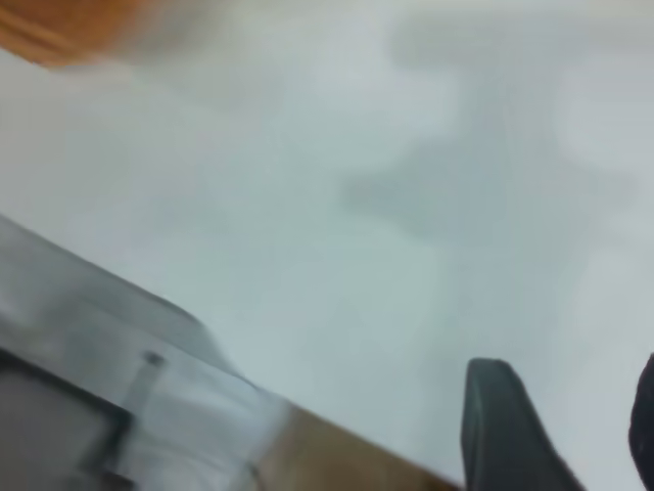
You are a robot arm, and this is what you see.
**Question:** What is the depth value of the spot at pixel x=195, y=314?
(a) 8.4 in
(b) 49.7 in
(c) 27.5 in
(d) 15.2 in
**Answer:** d

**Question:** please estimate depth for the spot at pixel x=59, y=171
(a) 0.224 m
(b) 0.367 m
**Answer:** b

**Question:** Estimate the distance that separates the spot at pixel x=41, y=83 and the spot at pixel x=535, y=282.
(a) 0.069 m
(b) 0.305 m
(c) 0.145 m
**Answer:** b

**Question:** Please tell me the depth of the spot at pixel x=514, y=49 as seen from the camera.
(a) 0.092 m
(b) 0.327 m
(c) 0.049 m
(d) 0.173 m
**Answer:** b

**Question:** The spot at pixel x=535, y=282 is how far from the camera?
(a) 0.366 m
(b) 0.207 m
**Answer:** a

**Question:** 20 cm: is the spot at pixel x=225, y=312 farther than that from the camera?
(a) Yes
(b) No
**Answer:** a

